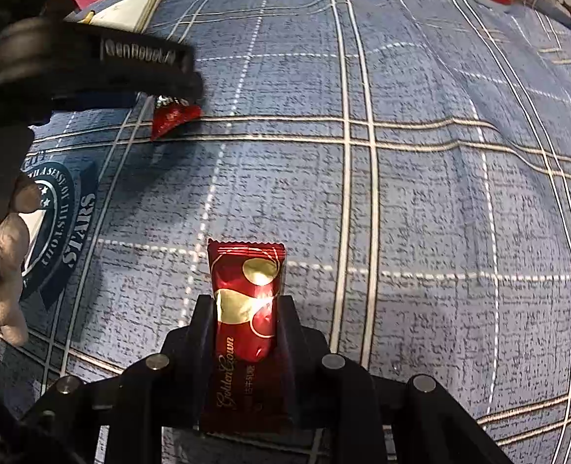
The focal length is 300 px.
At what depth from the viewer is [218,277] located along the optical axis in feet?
0.379

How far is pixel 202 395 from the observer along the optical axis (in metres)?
0.071

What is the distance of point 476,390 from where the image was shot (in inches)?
4.17

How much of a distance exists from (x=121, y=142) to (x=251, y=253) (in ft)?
0.441

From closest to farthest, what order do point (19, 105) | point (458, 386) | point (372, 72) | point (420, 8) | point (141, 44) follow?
point (19, 105) < point (141, 44) < point (458, 386) < point (372, 72) < point (420, 8)

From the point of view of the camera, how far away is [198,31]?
22.5cm

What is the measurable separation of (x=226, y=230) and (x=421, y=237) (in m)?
0.096

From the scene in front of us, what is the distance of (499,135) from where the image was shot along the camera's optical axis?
142 mm

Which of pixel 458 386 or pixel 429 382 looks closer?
pixel 429 382

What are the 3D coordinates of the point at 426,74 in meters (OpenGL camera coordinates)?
(0.096, 0.100, -0.164)

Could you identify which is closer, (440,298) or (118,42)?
(118,42)

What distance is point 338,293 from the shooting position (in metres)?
0.131

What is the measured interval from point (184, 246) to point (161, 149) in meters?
0.069

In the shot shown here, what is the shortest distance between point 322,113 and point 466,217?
0.099 meters

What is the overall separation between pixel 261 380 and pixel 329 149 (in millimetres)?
119

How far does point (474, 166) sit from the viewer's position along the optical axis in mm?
146

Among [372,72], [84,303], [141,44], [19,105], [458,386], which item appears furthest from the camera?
[372,72]

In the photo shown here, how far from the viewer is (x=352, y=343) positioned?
0.400ft

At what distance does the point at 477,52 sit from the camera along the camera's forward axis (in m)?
0.186

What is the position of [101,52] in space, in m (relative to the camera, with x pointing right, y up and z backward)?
(-0.057, 0.058, -0.071)

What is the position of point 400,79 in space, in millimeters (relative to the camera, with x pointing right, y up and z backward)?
(79, 100, -174)

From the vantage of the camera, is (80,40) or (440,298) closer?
(80,40)

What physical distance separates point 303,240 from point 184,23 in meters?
0.248
